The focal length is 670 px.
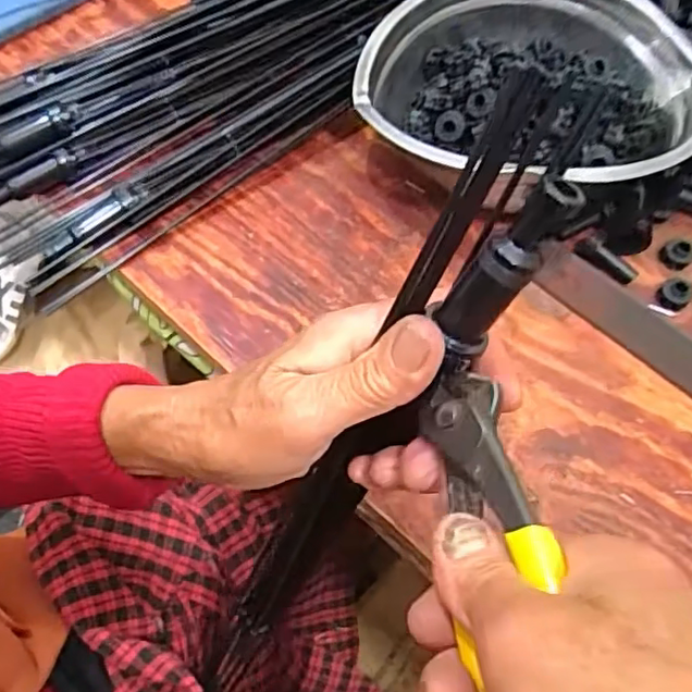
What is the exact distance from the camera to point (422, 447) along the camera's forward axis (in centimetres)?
24.9

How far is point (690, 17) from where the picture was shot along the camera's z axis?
1.742 feet

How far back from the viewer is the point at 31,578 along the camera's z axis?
0.429 meters

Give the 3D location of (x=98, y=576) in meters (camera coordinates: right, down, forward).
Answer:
(-0.171, 0.160, 0.428)

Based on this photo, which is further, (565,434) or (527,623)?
(565,434)

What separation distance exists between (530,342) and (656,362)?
7.3 centimetres

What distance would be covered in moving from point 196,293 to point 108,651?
241mm

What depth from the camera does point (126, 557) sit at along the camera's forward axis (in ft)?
1.501

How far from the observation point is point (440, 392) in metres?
0.243

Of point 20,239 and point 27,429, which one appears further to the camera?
point 20,239

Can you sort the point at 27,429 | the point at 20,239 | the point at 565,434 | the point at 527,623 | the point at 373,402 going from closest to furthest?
the point at 527,623, the point at 373,402, the point at 27,429, the point at 565,434, the point at 20,239

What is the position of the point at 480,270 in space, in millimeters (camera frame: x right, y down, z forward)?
(41, -22, 222)

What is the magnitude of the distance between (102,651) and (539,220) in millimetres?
371

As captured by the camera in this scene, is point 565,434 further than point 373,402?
Yes

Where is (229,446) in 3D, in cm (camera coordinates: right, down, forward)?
(-4.5, 3.9, 24.5)

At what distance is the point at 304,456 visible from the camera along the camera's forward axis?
24.2cm

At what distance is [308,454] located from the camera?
9.52 inches

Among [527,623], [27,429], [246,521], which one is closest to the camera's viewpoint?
[527,623]

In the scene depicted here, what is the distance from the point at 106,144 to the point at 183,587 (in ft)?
1.037

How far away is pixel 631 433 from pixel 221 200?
0.294 meters

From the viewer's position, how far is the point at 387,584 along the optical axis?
40.75 inches

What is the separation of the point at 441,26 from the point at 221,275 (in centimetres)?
23.3

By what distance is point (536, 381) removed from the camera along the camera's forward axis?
41.1 cm
